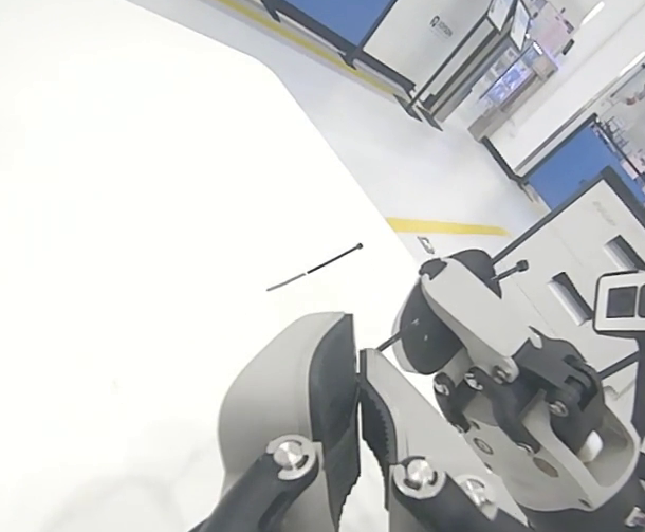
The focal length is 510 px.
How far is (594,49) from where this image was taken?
11.363ft

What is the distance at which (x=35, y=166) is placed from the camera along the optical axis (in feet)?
1.01

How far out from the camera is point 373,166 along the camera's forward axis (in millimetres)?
2447

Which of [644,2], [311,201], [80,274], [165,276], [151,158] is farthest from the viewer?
[644,2]

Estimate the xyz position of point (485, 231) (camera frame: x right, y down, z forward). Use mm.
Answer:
(1056, -213, 3070)

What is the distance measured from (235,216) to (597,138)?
177.66 inches

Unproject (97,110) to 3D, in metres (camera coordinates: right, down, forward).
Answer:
(-0.162, -0.109, 0.382)

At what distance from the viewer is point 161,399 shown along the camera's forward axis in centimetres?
25.2

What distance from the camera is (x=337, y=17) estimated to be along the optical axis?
9.715 ft

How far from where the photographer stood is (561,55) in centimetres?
369.7

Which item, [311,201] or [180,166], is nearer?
[180,166]

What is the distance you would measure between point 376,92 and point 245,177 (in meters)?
3.03

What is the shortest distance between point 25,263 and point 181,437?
12.0 centimetres

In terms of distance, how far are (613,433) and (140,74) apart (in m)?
0.45

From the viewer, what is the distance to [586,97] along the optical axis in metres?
3.51

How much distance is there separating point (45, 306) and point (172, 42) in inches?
14.36

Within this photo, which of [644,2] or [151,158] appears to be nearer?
[151,158]

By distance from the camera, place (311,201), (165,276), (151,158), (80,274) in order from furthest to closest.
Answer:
(311,201) → (151,158) → (165,276) → (80,274)

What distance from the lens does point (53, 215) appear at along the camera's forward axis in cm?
29.3

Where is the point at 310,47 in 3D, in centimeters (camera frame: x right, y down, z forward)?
(-5.4, -117.9, 288.2)

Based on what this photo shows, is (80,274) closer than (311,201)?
Yes

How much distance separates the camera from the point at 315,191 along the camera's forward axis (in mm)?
536

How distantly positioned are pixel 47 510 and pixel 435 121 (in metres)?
4.11
